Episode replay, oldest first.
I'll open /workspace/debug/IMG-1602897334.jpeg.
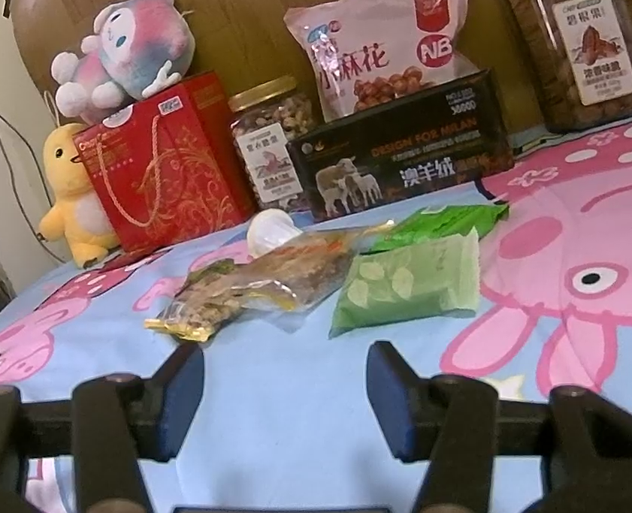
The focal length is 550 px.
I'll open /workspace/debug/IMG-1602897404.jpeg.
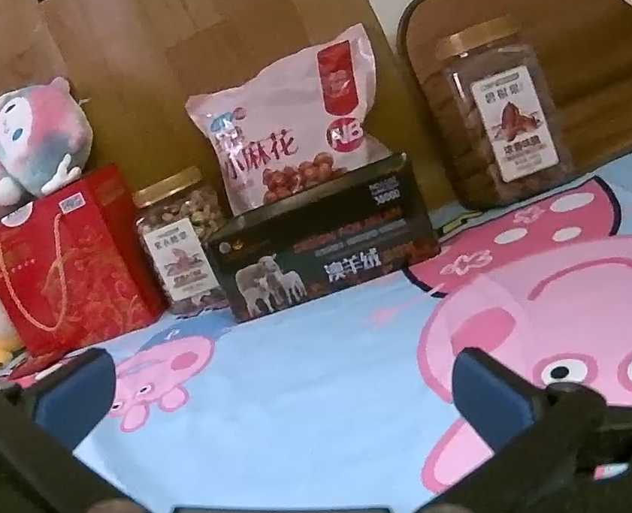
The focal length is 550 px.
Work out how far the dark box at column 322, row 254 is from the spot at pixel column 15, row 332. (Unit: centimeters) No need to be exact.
approximately 50 cm
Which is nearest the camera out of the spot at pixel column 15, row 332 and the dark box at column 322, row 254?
the dark box at column 322, row 254
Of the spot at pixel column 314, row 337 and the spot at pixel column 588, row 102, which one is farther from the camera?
the spot at pixel column 588, row 102
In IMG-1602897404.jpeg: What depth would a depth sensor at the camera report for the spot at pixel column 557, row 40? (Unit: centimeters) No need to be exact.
approximately 59 cm
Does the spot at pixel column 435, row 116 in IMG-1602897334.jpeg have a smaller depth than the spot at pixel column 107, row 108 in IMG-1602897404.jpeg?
yes
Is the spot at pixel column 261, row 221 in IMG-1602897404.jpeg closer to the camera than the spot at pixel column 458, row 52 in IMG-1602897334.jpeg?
yes
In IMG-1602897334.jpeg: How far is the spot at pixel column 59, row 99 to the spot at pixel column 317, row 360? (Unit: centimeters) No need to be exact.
approximately 60 cm
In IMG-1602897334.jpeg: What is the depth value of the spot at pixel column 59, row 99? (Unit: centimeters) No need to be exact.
approximately 70 cm
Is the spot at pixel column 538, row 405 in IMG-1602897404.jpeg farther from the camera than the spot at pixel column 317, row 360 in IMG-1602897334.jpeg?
no
